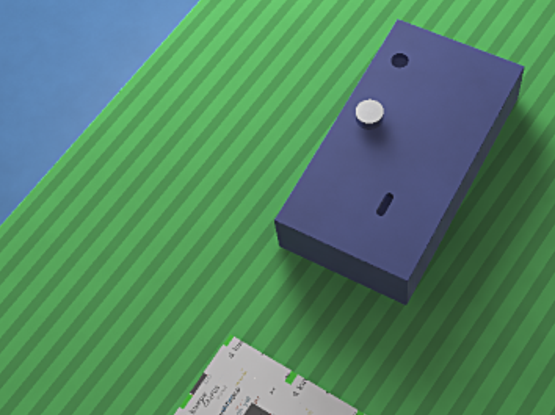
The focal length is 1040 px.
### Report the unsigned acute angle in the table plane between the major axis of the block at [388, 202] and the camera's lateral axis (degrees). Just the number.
61

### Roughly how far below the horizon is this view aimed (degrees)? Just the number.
62

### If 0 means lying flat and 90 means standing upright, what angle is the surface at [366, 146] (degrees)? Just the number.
0

